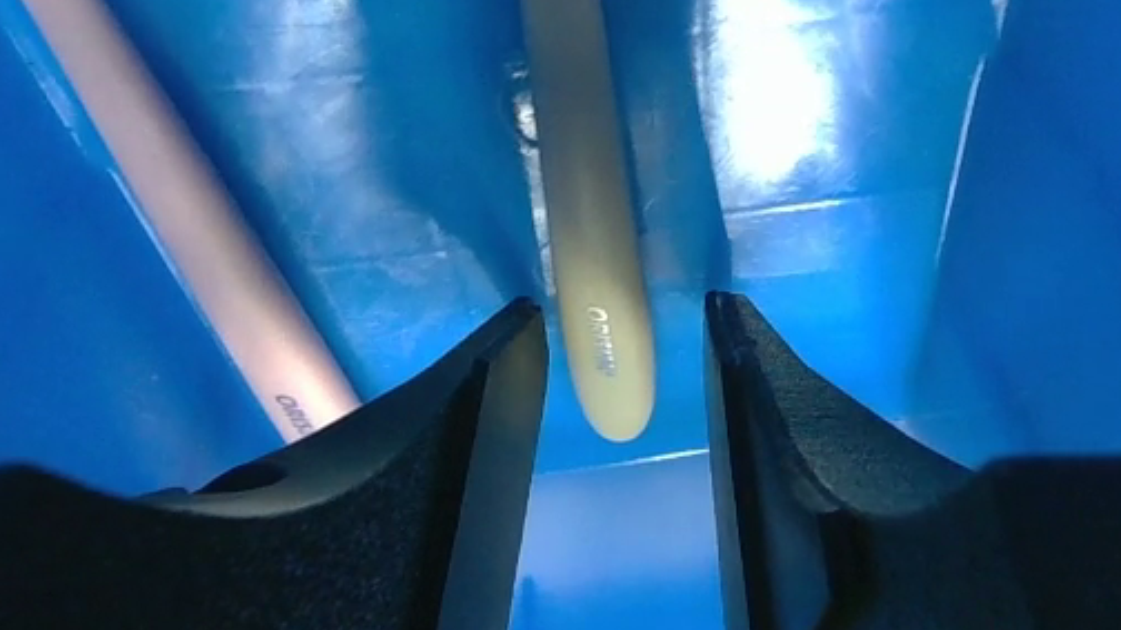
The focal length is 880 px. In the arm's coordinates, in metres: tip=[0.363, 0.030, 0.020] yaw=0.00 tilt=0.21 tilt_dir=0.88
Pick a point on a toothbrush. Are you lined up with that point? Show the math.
Toothbrush: pixel (603, 312)
Where the gripper would land: (622, 309)
Gap right in the image ≈ -0.003 m
Gap up in the image ≈ 0.006 m
Image right, in the arm's axes = (cos(yaw), sin(yaw)) = (cos(0.00), sin(0.00)) = (1.000, 0.000)
Image up, in the arm's axes = (-sin(yaw), cos(yaw)) = (0.000, 1.000)
Move = gap right * image right + gap up * image up = -0.003 * (1.000, 0.000) + 0.006 * (0.000, 1.000) = (-0.003, 0.006) m
Target = tip + move = (0.363, 0.030) + (-0.003, 0.006) = (0.360, 0.036) m
Length of the move = sqrt((-0.003)^2 + 0.006^2) = 0.007 m
Lined up (within 0.02 m)? 0.007 < 0.02, so yes
